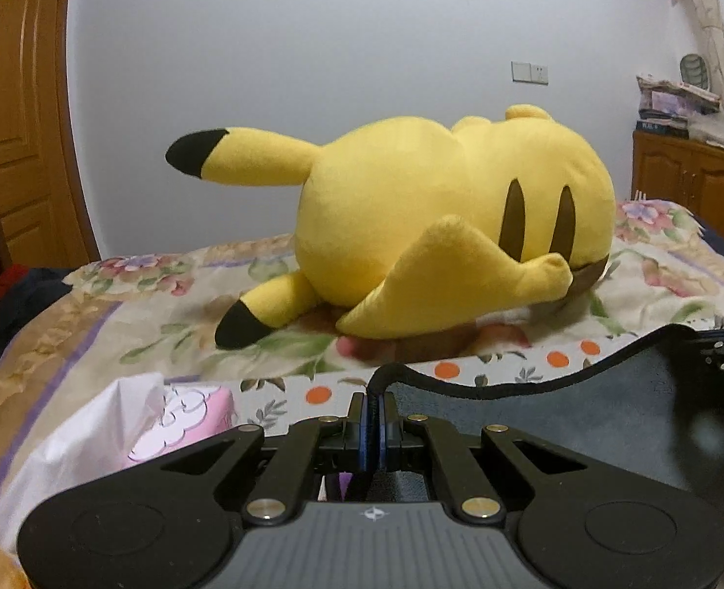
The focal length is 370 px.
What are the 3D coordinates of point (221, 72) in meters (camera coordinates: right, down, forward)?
(-0.552, -0.869, 1.150)

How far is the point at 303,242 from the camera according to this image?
36.7cm

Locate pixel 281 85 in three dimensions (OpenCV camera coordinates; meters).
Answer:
(-0.309, -0.796, 1.201)

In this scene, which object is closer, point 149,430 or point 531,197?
point 149,430

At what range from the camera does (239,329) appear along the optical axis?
0.390 m

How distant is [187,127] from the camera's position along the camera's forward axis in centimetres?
123.2

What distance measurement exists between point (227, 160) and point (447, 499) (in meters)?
0.357

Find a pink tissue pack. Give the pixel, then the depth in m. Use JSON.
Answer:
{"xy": [192, 419], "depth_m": 0.180}

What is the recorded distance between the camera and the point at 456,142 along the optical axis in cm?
36.9

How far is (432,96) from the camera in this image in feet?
4.090

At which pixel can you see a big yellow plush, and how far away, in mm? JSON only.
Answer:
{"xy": [436, 223], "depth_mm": 259}

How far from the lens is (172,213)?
1379 millimetres

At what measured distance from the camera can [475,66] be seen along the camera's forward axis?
1.190m

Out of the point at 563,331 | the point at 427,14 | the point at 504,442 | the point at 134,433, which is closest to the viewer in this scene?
the point at 504,442

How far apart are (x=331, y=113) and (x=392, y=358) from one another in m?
1.199

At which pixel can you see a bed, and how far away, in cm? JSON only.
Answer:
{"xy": [143, 316], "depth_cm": 46.1}

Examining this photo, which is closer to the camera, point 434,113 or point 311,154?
point 311,154

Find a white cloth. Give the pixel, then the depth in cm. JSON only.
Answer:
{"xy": [515, 365], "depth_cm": 28.5}

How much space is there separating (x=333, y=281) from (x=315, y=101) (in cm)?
114.4

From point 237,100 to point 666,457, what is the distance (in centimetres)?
152.0

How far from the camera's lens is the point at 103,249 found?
4.594ft
